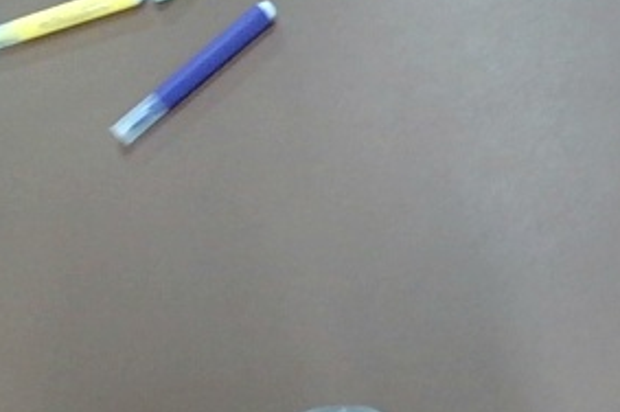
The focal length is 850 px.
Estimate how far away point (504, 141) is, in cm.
49.1
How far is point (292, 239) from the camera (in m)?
0.496
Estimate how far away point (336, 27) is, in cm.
55.3
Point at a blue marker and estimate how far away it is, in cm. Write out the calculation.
Pixel: (255, 20)
Edges: (117, 139), (272, 7)
Apparent span = √((272 - 117)² + (139 - 7)²) = 204 px
True span ≈ 13.3 cm
Depth = focal length × true span / apparent span = 850 × 13.3 / 204 = 55.4 cm
